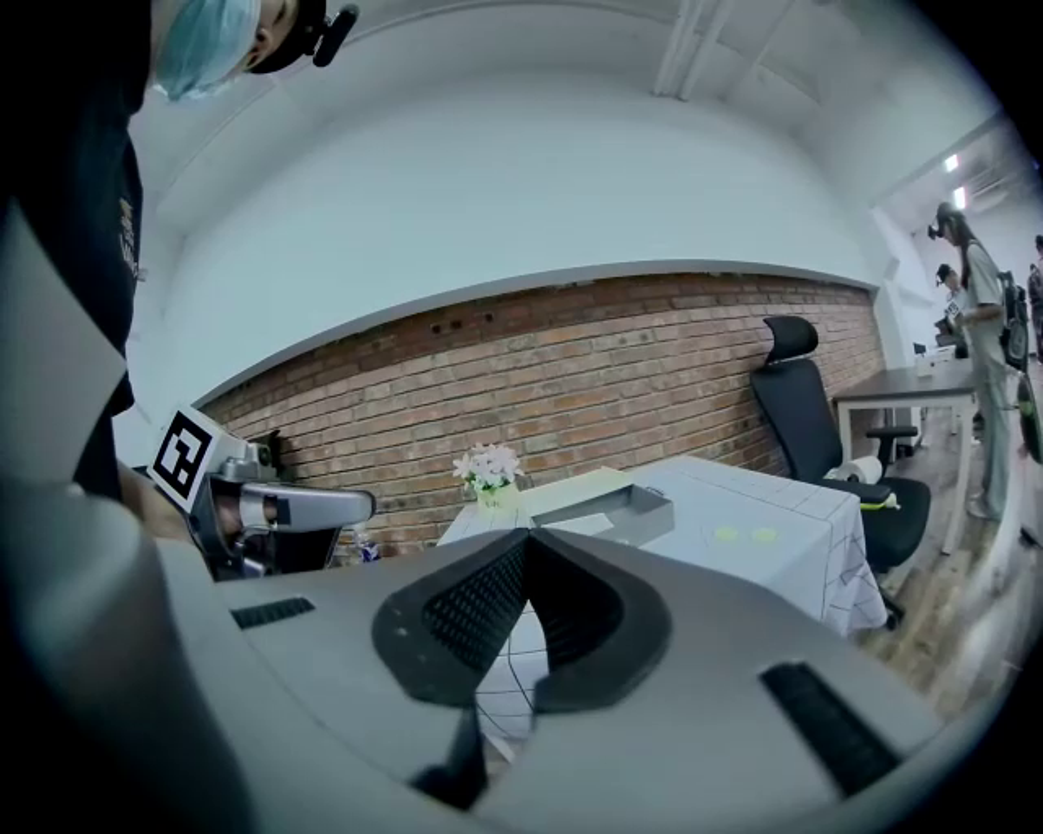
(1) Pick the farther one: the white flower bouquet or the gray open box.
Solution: The white flower bouquet, it's more distant.
